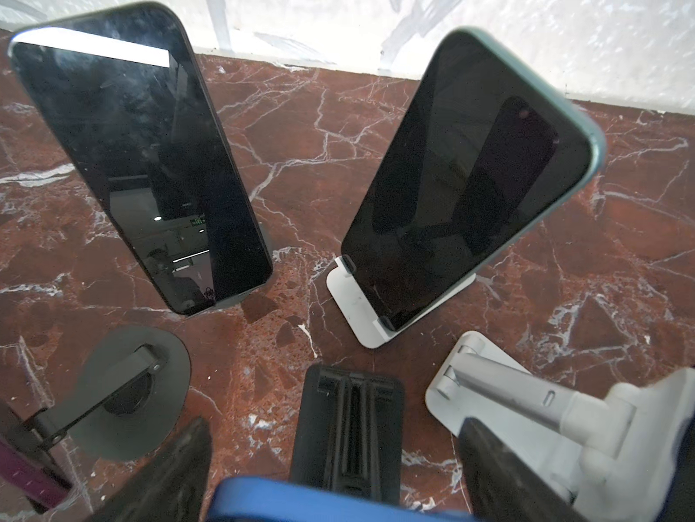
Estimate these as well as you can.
Q: What's the approach distance from the fingertips to the phone at (x=105, y=68)? No need to be exact.
A: 9 centimeters.
Q: What's the approach distance from the fingertips to the white stand at (x=362, y=319)? No need to be exact.
A: 12 centimeters.
Q: The phone at (x=105, y=68): left or right of the hand?
A: Left.
Q: Which direction and how far sideways to align the fingertips with the white stand at (x=362, y=319)? No need to be exact.
A: Right: 2 centimeters.
Q: For the hand to aim right at the phone at (x=105, y=68), up or down according to its camera?
A: Up.
